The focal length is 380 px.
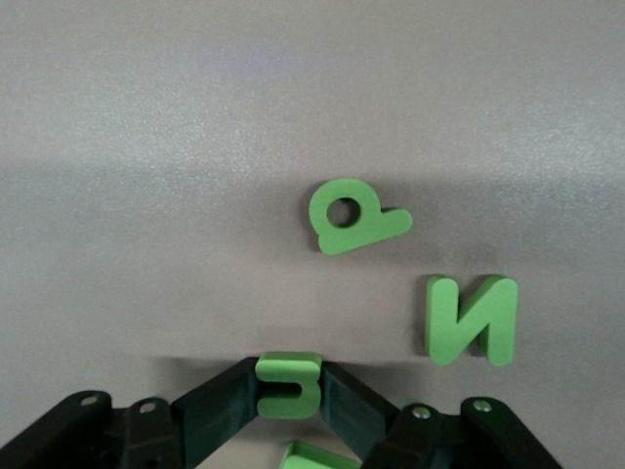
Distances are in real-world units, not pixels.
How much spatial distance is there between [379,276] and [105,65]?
121 mm

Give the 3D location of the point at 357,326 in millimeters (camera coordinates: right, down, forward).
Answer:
(16, 33, 141)

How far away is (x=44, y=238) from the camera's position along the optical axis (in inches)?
5.51

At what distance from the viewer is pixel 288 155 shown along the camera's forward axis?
133 mm

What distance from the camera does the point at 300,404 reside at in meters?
0.138

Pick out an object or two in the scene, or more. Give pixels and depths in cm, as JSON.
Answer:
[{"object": "green letter", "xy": [289, 382], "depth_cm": 13.7}]

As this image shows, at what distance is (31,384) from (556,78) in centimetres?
22.4

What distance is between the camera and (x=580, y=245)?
0.133m

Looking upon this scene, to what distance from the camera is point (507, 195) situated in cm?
13.2

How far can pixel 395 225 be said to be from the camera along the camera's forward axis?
128mm

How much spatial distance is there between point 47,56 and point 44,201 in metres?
0.051

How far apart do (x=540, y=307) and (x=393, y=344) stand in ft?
0.182

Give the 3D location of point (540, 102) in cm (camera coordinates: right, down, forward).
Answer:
(7.6, -4.6, 12.7)

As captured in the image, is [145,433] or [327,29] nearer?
[145,433]

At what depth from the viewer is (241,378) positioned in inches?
5.18

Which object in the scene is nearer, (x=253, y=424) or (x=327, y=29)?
(x=327, y=29)

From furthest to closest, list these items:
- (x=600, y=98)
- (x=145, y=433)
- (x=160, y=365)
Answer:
(x=160, y=365) > (x=600, y=98) > (x=145, y=433)

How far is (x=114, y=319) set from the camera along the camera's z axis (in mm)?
144
